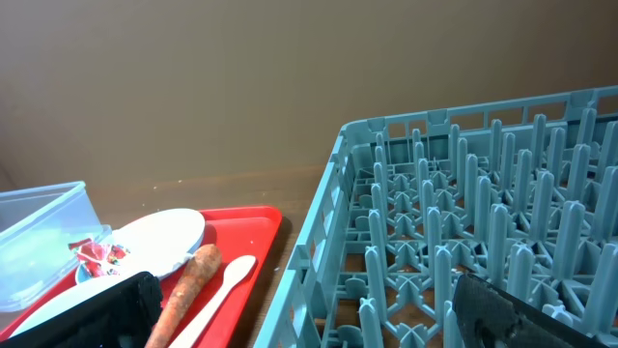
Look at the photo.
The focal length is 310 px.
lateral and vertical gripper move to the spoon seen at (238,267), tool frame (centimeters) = 8.6 to the left, 20.0 down
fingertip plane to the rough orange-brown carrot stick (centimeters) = 22.6
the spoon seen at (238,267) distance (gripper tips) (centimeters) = 32.3
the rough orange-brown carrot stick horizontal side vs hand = left
